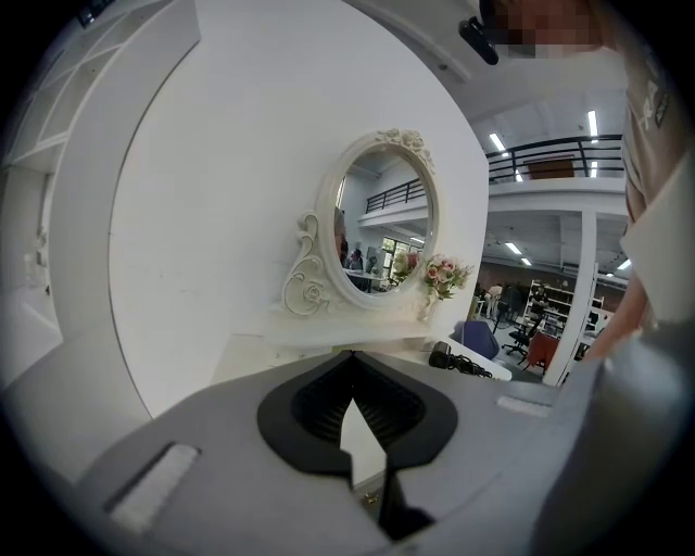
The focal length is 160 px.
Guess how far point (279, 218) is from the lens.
approx. 439 mm
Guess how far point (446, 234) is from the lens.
approx. 678 mm
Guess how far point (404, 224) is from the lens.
approx. 631 mm
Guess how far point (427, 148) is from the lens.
approx. 561 mm
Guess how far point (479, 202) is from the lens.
approx. 847 mm
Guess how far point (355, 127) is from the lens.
approx. 450 mm
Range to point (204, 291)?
approx. 391 mm
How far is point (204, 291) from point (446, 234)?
approx. 952 mm
